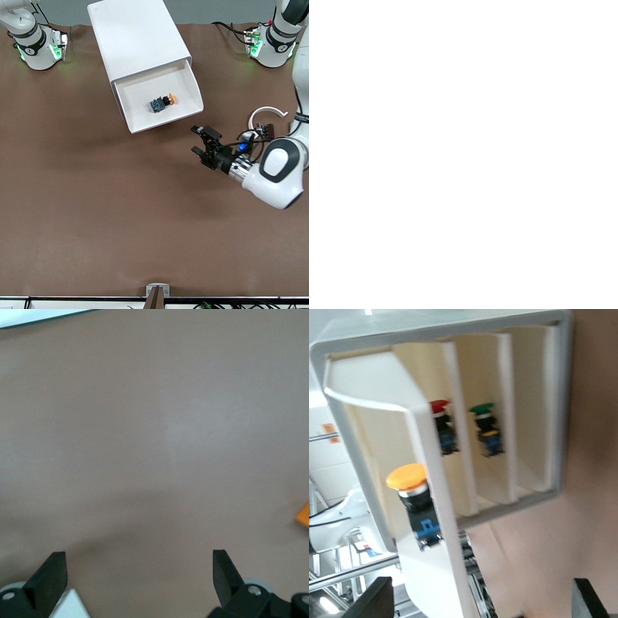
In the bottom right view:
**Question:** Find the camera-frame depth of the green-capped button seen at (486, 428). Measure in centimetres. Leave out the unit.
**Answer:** 46

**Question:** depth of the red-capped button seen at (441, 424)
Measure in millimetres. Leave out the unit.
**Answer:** 448

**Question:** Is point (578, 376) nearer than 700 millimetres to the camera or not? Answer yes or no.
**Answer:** yes

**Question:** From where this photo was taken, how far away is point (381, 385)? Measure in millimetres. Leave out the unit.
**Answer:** 246

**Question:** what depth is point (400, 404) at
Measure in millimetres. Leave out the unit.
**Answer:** 210

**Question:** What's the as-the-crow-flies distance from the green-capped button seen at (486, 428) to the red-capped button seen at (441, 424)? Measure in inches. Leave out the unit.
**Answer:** 3

